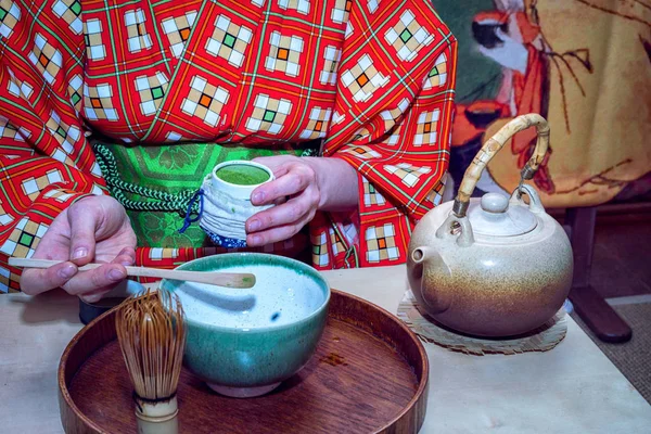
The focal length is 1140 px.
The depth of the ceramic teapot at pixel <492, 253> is 37 inches.
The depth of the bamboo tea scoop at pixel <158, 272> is 35 inches.
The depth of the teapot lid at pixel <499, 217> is 38 inches.
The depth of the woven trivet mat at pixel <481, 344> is 38 inches.
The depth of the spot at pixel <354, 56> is 49 inches.
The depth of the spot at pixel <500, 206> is 37 inches.
